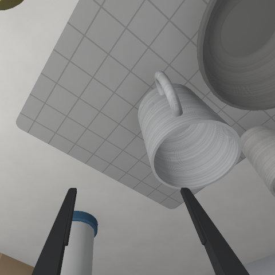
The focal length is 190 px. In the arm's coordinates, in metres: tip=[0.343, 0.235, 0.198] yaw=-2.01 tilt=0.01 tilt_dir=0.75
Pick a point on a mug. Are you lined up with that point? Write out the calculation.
Mug: at (190, 145)
Spot straight below the gripper: (119, 100)
Gap right in the picture ≈ 0.102 m
Gap up in the picture ≈ -0.049 m
Picture right, in the arm's axes = (cos(yaw), sin(yaw)) = (cos(-2.01), sin(-2.01)) = (-0.425, -0.905)
Picture up, in the arm's axes = (-sin(yaw), cos(yaw)) = (0.905, -0.425)
Move = gap right · picture right + gap up · picture up = 0.102 · (-0.425, -0.905) + (-0.049) · (0.905, -0.425) = (-0.088, -0.071) m
New position = tip + move = (0.343, 0.235) + (-0.088, -0.071) = (0.255, 0.164) m
Distance to move = √((-0.088)² + (-0.071)²) = 0.113 m
Lined up (within 0.02 m)? 0.113 ≥ 0.02, so no
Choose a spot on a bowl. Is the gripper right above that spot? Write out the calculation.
Bowl: at (247, 52)
Spot straight below the gripper: (119, 100)
Gap right in the picture ≈ 0.160 m
Gap up in the picture ≈ 0.069 m
Picture right, in the arm's axes = (cos(yaw), sin(yaw)) = (cos(-2.01), sin(-2.01)) = (-0.425, -0.905)
Picture up, in the arm's axes = (-sin(yaw), cos(yaw)) = (0.905, -0.425)
Move = gap right · picture right + gap up · picture up = 0.160 · (-0.425, -0.905) + 0.069 · (0.905, -0.425) = (-0.006, -0.174) m
New position = tip + move = (0.343, 0.235) + (-0.006, -0.174) = (0.337, 0.061) m
Distance to move = √((-0.006)² + (-0.174)²) = 0.174 m
Lined up (within 0.02 m)? 0.174 ≥ 0.02, so no
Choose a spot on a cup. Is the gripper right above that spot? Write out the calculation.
Cup: at (270, 159)
Spot straight below the gripper: (119, 100)
Gap right in the picture ≈ 0.196 m
Gap up in the picture ≈ -0.050 m
Picture right, in the arm's axes = (cos(yaw), sin(yaw)) = (cos(-2.01), sin(-2.01)) = (-0.425, -0.905)
Picture up, in the arm's axes = (-sin(yaw), cos(yaw)) = (0.905, -0.425)
Move = gap right · picture right + gap up · picture up = 0.196 · (-0.425, -0.905) + (-0.050) · (0.905, -0.425) = (-0.129, -0.156) m
New position = tip + move = (0.343, 0.235) + (-0.129, -0.156) = (0.214, 0.079) m
Distance to move = √((-0.129)² + (-0.156)²) = 0.202 m
Lined up (within 0.02 m)? 0.202 ≥ 0.02, so no
